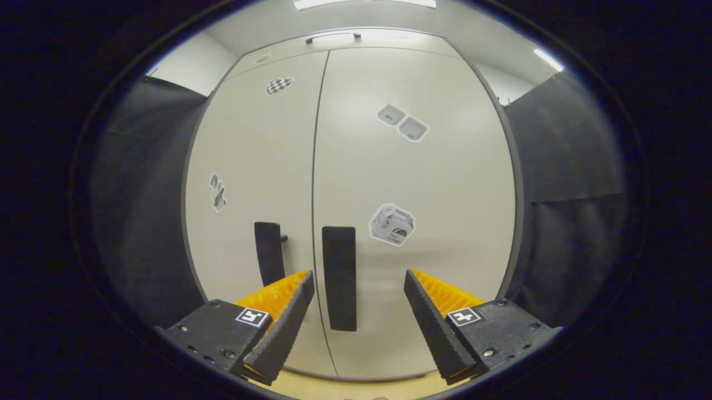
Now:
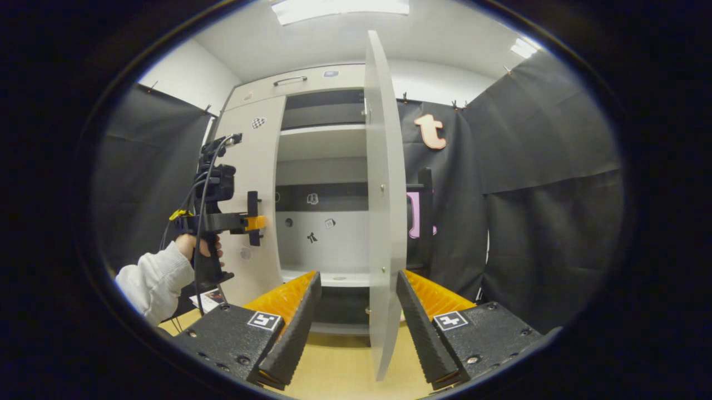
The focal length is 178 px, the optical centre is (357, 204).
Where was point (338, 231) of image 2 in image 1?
hidden
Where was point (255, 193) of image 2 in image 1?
[275, 227]
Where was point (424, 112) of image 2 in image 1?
hidden
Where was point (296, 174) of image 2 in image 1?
hidden
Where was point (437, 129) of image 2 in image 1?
hidden
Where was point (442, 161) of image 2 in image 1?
hidden
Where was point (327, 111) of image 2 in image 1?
hidden
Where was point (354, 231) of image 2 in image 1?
hidden
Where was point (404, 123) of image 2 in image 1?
hidden
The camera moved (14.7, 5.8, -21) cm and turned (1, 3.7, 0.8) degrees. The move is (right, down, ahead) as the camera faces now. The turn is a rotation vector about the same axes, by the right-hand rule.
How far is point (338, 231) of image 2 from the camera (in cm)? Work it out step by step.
Match in image 1: hidden, so can't triangulate
Depth ≈ 69.7 cm
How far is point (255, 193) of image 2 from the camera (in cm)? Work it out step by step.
Match in image 1: (275, 227)
Lens distortion: too large to triangulate
Depth ≈ 36.7 cm
